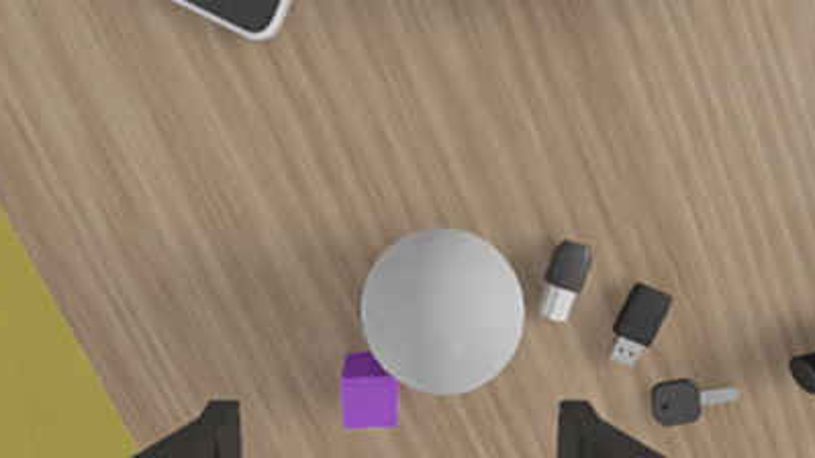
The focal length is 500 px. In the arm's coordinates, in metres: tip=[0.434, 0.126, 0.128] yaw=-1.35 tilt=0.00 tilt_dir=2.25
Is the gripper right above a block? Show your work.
Block: pixel (368, 393)
Spot straight below the gripper: (399, 349)
Error right in the image ≈ -0.014 m
Error up in the image ≈ -0.039 m
Image right, in the arm's axes = (cos(yaw), sin(yaw)) = (cos(-1.35), sin(-1.35)) = (0.219, -0.976)
Image up, in the arm's axes = (-sin(yaw), cos(yaw)) = (0.976, 0.219)
Move = error right × image right + error up × image up = -0.014 × (0.219, -0.976) + (-0.039) × (0.976, 0.219) = (-0.041, 0.005) m
Target = tip + move = (0.434, 0.126) + (-0.041, 0.005) = (0.393, 0.131) m
Length of the move = √((-0.041)² + 0.005²) = 0.041 m
Lined up (within 0.02 m)? 0.041 ≥ 0.02, so no
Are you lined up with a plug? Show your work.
Plug: pixel (564, 279)
Spot straight below the gripper: (399, 349)
Error right in the image ≈ 0.074 m
Error up in the image ≈ 0.010 m
Image right, in the arm's axes = (cos(yaw), sin(yaw)) = (cos(-1.35), sin(-1.35)) = (0.219, -0.976)
Image up, in the arm's axes = (-sin(yaw), cos(yaw)) = (0.976, 0.219)
Move = error right × image right + error up × image up = 0.074 × (0.219, -0.976) + 0.010 × (0.976, 0.219) = (0.026, -0.070) m
Target = tip + move = (0.434, 0.126) + (0.026, -0.070) = (0.460, 0.056) m
Length of the move = √(0.026² + (-0.070)²) = 0.075 m
Lined up (within 0.02 m)? 0.075 ≥ 0.02, so no
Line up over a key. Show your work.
Key: pixel (685, 399)
Spot straight below the gripper: (399, 349)
Error right in the image ≈ 0.139 m
Error up in the image ≈ -0.054 m
Image right, in the arm's axes = (cos(yaw), sin(yaw)) = (cos(-1.35), sin(-1.35)) = (0.219, -0.976)
Image up, in the arm's axes = (-sin(yaw), cos(yaw)) = (0.976, 0.219)
Move = error right × image right + error up × image up = 0.139 × (0.219, -0.976) + (-0.054) × (0.976, 0.219) = (-0.022, -0.147) m
Target = tip + move = (0.434, 0.126) + (-0.022, -0.147) = (0.412, -0.021) m
Length of the move = √((-0.022)² + (-0.147)²) = 0.149 m
Lined up before the move (within 0.02 m)? 0.149 ≥ 0.02, so no
